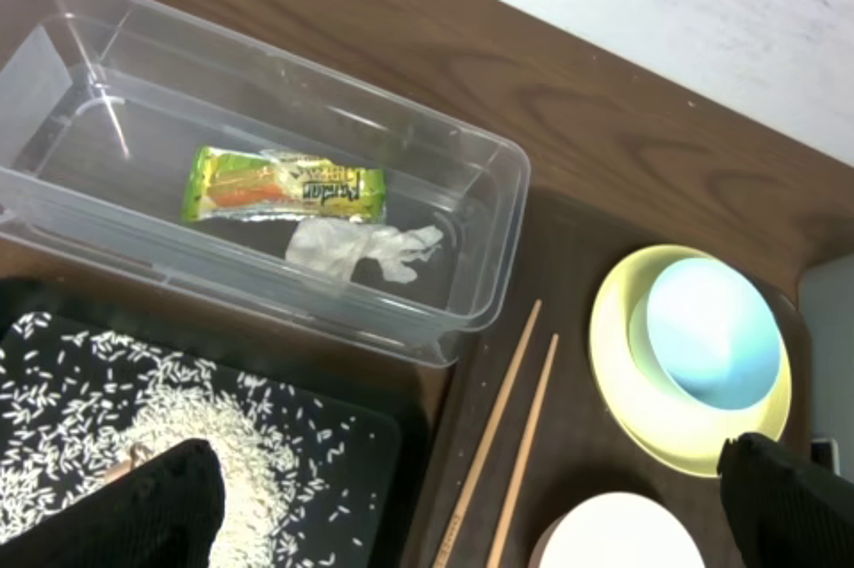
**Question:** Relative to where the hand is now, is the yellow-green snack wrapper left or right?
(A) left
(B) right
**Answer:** A

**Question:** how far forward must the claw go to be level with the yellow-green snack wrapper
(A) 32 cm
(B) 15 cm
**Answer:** A

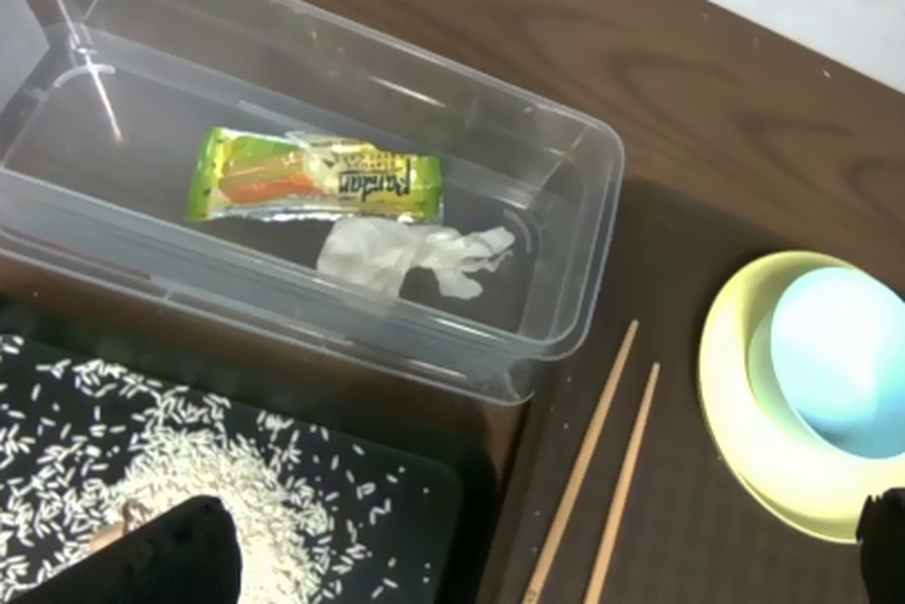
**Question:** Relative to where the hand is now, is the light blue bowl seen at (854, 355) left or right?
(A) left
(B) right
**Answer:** B

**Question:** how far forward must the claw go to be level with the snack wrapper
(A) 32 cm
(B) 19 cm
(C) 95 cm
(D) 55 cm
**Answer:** A

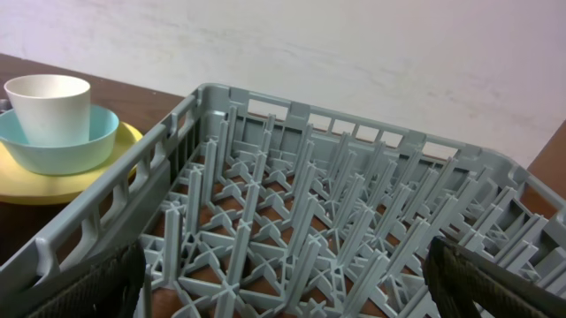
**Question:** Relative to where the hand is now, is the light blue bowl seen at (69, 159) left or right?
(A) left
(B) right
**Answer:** A

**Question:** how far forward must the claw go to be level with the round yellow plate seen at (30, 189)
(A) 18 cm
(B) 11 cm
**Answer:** A

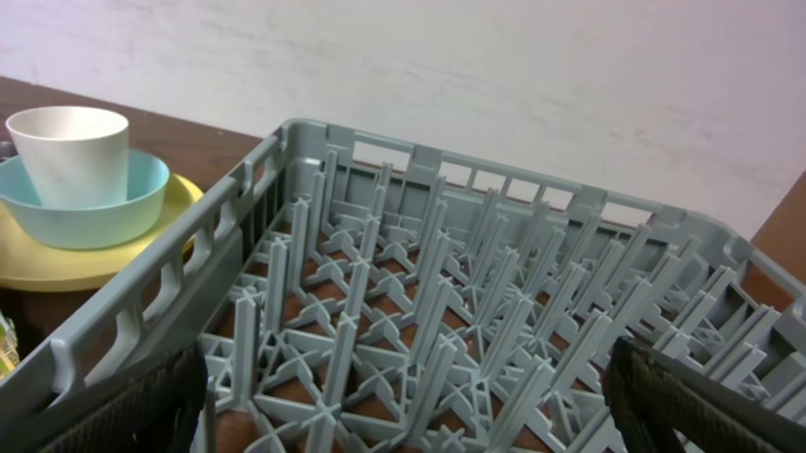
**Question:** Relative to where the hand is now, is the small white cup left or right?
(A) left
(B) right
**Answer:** A

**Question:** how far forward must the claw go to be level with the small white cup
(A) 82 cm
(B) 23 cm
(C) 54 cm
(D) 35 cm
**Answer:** B

